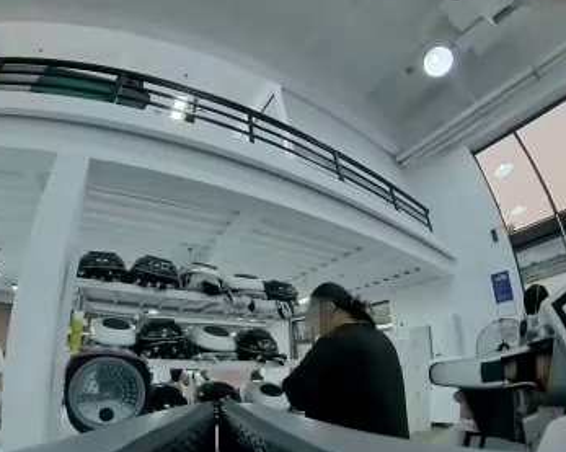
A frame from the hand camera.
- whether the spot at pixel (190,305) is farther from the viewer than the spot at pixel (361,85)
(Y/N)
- N
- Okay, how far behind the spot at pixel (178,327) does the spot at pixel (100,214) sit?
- 0.88 m
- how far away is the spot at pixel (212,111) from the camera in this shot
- 2.52 m
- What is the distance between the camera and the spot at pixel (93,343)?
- 0.97 m
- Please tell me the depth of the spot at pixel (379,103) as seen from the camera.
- 5.18 m
